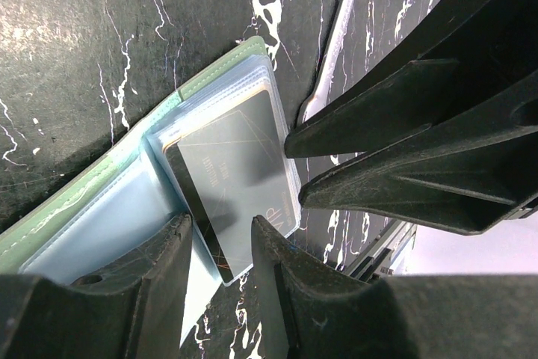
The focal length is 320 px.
In a straight line, how far is the green cover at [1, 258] from the fingertips? No need to be exact. Approx. 8 centimetres.
